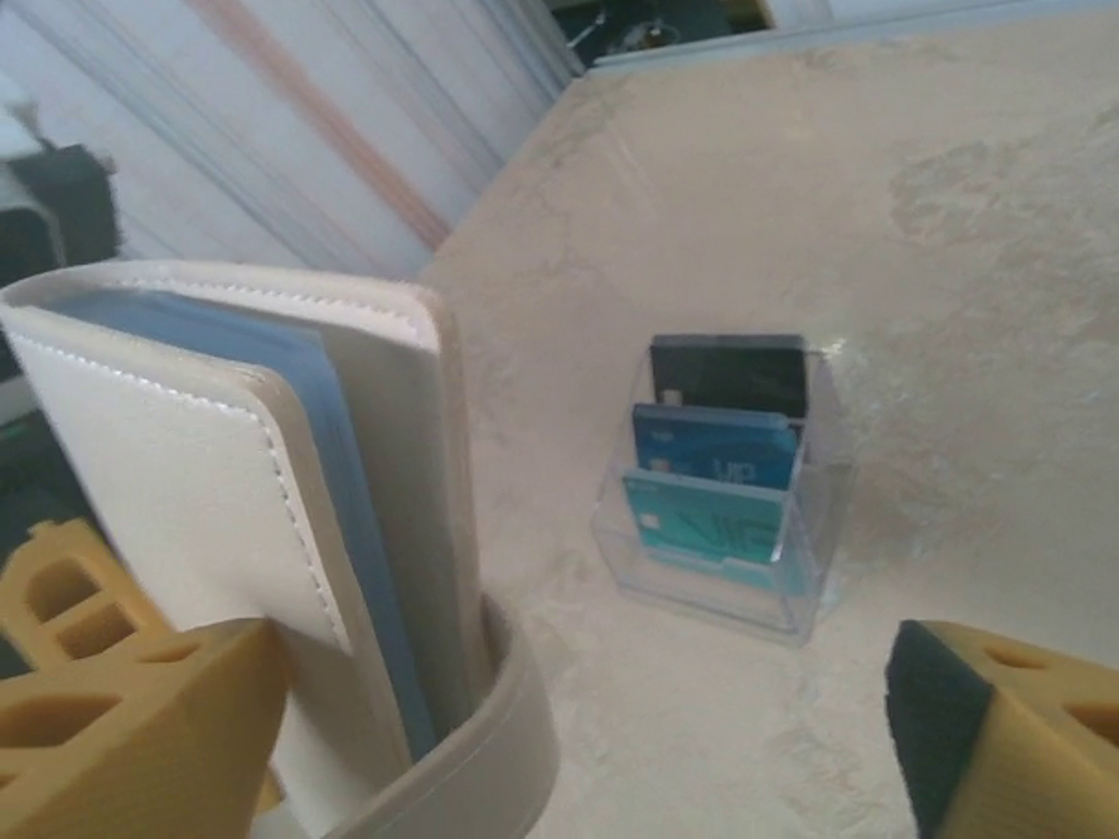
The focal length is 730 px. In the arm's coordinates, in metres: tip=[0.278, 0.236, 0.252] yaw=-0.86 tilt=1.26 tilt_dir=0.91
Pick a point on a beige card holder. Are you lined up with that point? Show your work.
Beige card holder: pixel (190, 448)
Where the gripper would land if lowered vertically: below the image
Gap right in the image ≈ -0.026 m
Gap up in the image ≈ 0.013 m
Image right, in the arm's axes = (cos(yaw), sin(yaw)) = (cos(-0.86), sin(-0.86)) = (0.652, -0.758)
Image up, in the arm's axes = (-sin(yaw), cos(yaw)) = (0.758, 0.652)
Move = gap right · image right + gap up · image up = -0.026 · (0.652, -0.758) + 0.013 · (0.758, 0.652) = (-0.007, 0.028) m
Goal = tip + move = (0.278, 0.236) + (-0.007, 0.028) = (0.271, 0.264) m
Length of the move = √((-0.007)² + 0.028²) = 0.029 m
Lined up (within 0.02 m)? 0.029 ≥ 0.02, so no
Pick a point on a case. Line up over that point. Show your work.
Case: pixel (685, 582)
Where the gripper would land if lowered vertically: below the image
Gap right in the image ≈ -0.088 m
Gap up in the image ≈ 0.142 m
Image right, in the arm's axes = (cos(yaw), sin(yaw)) = (cos(-0.86), sin(-0.86)) = (0.652, -0.758)
Image up, in the arm's axes = (-sin(yaw), cos(yaw)) = (0.758, 0.652)
Move = gap right · image right + gap up · image up = -0.088 · (0.652, -0.758) + 0.142 · (0.758, 0.652) = (0.050, 0.159) m
Goal = tip + move = (0.278, 0.236) + (0.050, 0.159) = (0.328, 0.395) m
Length of the move = √(0.050² + 0.159²) = 0.167 m
Lined up already (within 0.02 m)? 0.167 ≥ 0.02, so no
